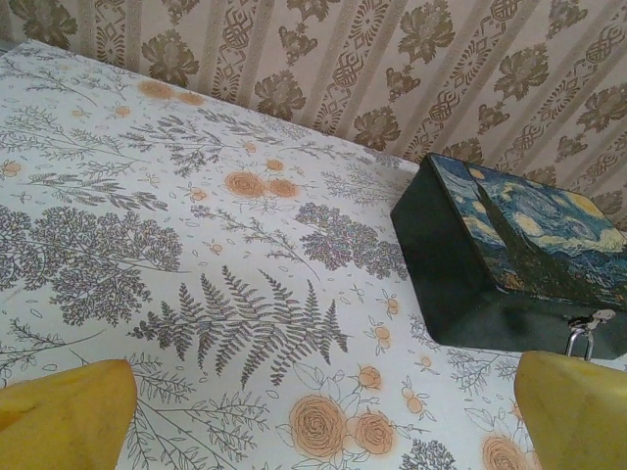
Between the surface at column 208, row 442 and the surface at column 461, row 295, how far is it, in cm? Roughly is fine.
around 21 cm
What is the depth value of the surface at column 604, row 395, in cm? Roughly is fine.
around 7 cm
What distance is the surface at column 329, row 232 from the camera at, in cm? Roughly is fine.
around 39 cm
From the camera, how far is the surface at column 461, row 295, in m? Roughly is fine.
around 0.31 m
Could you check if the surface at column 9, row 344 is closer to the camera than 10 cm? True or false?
false
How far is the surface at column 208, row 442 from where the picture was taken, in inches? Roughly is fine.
around 9 in
